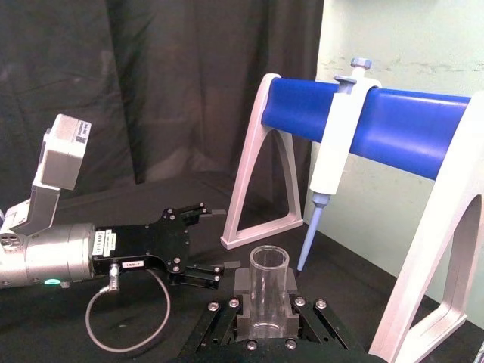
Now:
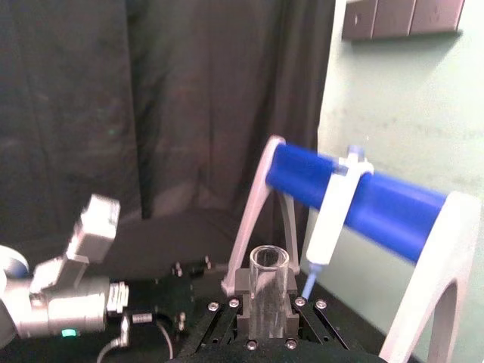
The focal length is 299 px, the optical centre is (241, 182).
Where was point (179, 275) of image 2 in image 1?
[172, 219]
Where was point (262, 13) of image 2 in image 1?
out of view
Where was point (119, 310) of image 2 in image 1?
[106, 254]
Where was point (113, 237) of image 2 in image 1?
[83, 157]
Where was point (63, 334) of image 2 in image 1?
[46, 283]
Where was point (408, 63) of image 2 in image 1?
out of view
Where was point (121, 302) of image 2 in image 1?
[108, 246]
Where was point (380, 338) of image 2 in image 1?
[390, 282]
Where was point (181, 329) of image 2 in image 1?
[176, 272]
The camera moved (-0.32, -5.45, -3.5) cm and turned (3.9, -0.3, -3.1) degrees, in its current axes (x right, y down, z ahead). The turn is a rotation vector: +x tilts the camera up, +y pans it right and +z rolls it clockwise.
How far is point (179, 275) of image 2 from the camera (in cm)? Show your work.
Same point in image 1: (172, 219)
Lens distortion: small
With the camera's turn undone = (172, 219) rotated by (-3.9, 0.3, 3.1) degrees = (170, 236)
Parallax in y = 236 - 275 = -39 px
Pixels from centre = 236 - 182 = 54 px
Depth = (focal length × move down - pixels from centre × move ahead) / parallax = (299 × (-5.45) - 54 × (-3.5)) / (-39) = (-1629.55 - (-189)) / (-39) = -1440.55 / (-39) = 36.9 cm
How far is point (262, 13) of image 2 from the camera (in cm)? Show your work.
Same point in image 1: out of view, so can't triangulate
Depth ≈ 71.5 cm
